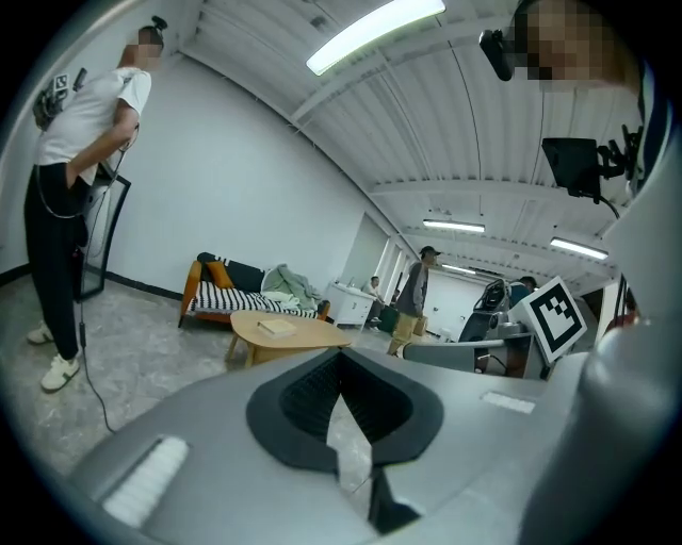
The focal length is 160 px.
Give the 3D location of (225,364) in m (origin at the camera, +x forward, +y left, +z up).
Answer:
(0.962, 0.897, -0.729)

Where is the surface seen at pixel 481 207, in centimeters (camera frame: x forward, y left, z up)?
(236.5, -258.6, 117.3)

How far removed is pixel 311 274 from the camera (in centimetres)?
277.5

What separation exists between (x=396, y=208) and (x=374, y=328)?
3178 mm

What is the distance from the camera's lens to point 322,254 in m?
2.88

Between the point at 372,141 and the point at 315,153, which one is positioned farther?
the point at 315,153

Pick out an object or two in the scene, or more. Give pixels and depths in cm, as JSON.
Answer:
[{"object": "book", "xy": [276, 328], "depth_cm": 93.7}]

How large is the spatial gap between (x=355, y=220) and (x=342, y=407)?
317.4 cm

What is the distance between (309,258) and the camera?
2683 mm

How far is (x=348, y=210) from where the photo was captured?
10.375 ft

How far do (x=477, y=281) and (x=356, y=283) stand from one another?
4245mm

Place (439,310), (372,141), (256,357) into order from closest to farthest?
(256,357), (372,141), (439,310)

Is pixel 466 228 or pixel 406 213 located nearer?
pixel 466 228

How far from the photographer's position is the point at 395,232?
4833 mm

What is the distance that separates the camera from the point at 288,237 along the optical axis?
90.99 inches

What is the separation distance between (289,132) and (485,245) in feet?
15.49

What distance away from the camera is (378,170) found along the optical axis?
267.6 cm

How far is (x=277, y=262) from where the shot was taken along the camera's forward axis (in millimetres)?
2264
